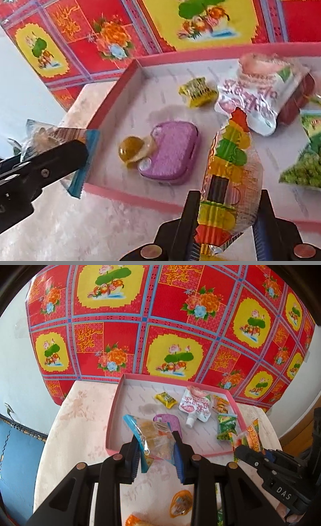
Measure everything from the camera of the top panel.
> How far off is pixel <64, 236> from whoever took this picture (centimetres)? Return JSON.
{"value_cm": 25.3}
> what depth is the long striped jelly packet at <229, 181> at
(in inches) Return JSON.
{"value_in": 3.8}
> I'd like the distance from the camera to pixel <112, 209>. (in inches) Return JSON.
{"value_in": 9.7}
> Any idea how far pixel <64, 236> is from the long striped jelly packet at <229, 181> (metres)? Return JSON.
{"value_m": 0.218}
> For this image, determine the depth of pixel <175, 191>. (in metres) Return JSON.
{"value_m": 0.227}
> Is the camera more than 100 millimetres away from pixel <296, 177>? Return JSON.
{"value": true}
